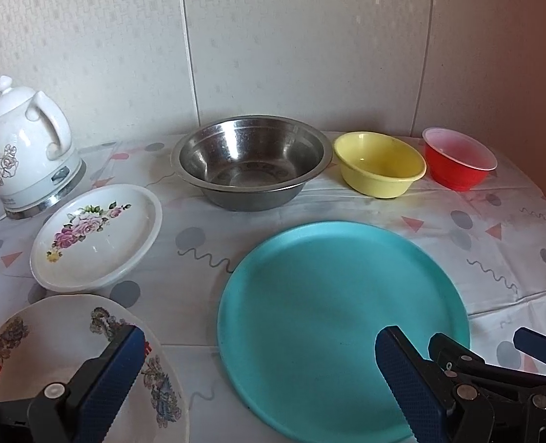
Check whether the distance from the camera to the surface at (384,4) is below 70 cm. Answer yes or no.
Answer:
Yes.
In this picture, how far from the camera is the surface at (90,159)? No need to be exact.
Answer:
42 cm.
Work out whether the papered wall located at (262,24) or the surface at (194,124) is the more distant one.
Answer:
The surface at (194,124).
